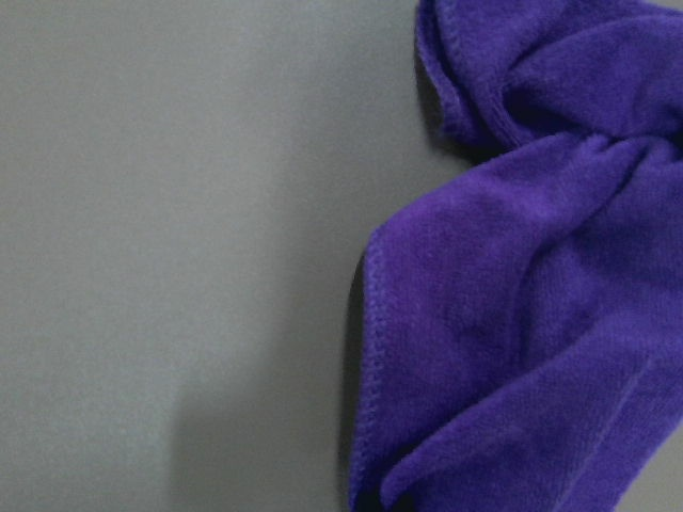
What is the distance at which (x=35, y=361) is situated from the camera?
5.55 inches

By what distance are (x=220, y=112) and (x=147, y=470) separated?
11.0 cm

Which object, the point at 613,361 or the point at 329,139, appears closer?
the point at 613,361

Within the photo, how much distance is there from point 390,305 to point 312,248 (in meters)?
0.033

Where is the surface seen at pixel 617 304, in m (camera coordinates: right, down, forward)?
(0.082, 0.015, 0.147)

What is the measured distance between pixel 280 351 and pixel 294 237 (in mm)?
36

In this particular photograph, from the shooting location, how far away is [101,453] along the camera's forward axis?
14.4cm

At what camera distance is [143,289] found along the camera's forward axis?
146mm

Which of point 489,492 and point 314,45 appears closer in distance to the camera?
point 489,492

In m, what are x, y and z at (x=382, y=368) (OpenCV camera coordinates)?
(0.011, 0.032, 0.137)

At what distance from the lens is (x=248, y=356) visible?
5.95 inches

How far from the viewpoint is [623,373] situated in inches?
5.25

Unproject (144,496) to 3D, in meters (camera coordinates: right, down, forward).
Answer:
(-0.059, 0.072, 0.146)

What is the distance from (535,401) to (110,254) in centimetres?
12.7

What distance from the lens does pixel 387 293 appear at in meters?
0.139

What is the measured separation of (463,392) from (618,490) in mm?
68

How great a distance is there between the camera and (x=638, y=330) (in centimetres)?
14.2

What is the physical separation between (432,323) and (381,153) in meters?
0.058

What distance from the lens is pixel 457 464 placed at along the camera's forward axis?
137mm

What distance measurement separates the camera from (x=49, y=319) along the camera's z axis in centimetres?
14.2

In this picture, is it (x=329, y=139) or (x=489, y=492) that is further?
(x=329, y=139)
